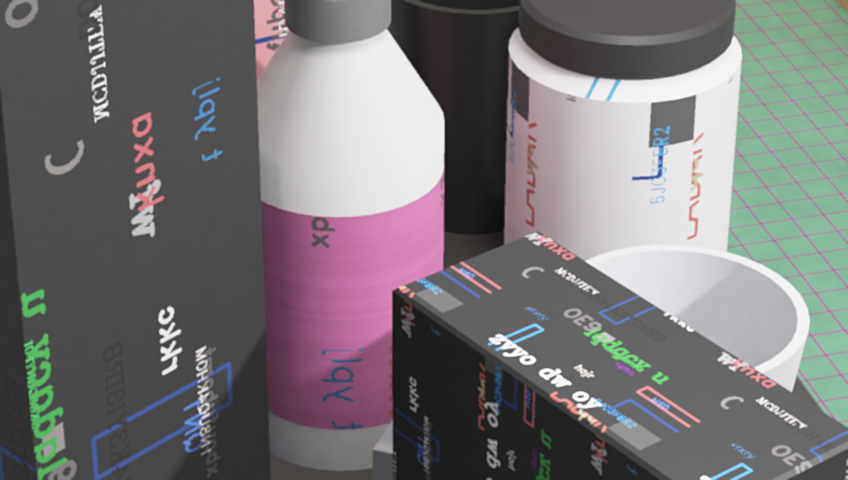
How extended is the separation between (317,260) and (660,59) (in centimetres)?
12.9

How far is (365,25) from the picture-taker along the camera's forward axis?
688 mm

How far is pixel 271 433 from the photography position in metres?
0.748

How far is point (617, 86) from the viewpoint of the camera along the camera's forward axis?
763 mm

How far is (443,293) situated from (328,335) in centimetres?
24.4

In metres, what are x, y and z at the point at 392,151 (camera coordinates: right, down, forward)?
(-0.009, -0.025, 0.696)

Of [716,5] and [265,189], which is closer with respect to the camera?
[265,189]

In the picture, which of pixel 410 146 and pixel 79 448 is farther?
pixel 410 146

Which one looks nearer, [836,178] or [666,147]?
[666,147]

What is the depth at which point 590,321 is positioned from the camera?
470 mm

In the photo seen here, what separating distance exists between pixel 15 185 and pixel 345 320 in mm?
295

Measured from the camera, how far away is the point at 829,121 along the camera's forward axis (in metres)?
2.589

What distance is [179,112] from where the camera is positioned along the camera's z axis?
1.484 ft

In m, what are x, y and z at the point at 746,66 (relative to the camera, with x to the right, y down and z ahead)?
(0.349, -0.188, 2.696)

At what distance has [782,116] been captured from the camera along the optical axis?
8.523 ft

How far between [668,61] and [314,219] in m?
0.130

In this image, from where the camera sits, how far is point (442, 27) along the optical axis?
0.814 meters

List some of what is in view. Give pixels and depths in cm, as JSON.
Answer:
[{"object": "jar", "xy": [622, 123], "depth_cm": 76.5}]
